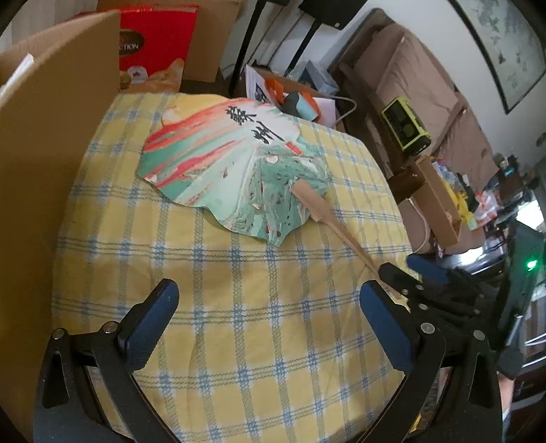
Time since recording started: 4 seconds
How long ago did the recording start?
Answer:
4 seconds ago
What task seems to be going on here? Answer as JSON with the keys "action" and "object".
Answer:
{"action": "handling", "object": "folding fan"}
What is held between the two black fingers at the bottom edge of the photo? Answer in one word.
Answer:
Nothing
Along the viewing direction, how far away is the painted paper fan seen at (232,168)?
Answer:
0.185 meters
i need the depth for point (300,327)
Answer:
0.160 meters
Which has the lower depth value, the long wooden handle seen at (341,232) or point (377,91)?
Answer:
The long wooden handle seen at (341,232)
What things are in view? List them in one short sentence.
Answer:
An open folding fan on a yellow checked cloth, cardboard boxes, a chair and black gripper parts are in view.
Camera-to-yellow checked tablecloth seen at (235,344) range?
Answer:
0.135 meters
